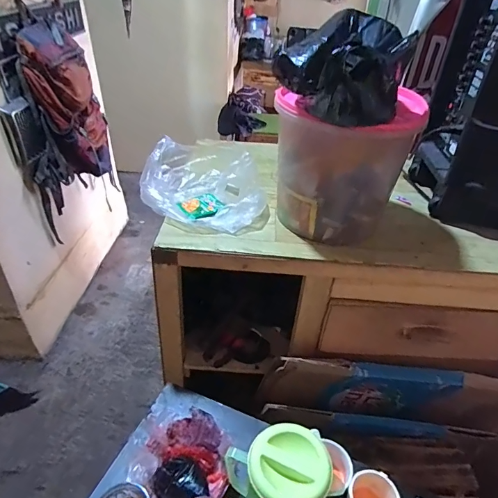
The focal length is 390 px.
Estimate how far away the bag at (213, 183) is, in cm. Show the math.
Opposite edges: (140, 191), (265, 192)
True size ~ 25.8 cm
Size in pixels = sqrt((265 - 140)**2 + (192 - 191)**2) = 125 px
Distance from the camera = focal length * true size / size in pixels = 390 * 25.8 / 125 = 80.5 cm
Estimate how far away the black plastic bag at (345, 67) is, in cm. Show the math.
Opposite edges: (273, 58), (397, 96)
True size ~ 18.8 cm
Size in pixels = sqrt((397 - 273)**2 + (96 - 58)**2) = 130 px
Distance from the camera = focal length * true size / size in pixels = 390 * 18.8 / 130 = 56.4 cm
